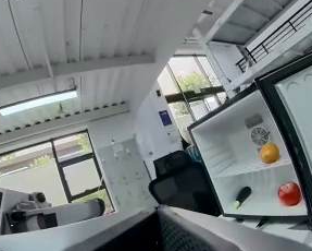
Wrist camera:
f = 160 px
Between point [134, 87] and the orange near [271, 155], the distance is 3.45 m.
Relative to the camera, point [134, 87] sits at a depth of 3.66 m.
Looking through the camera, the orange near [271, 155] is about 0.47 m away.
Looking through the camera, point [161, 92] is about 4.67 m away.
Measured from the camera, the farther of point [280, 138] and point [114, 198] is point [114, 198].
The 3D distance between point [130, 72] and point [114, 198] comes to 2.57 m.
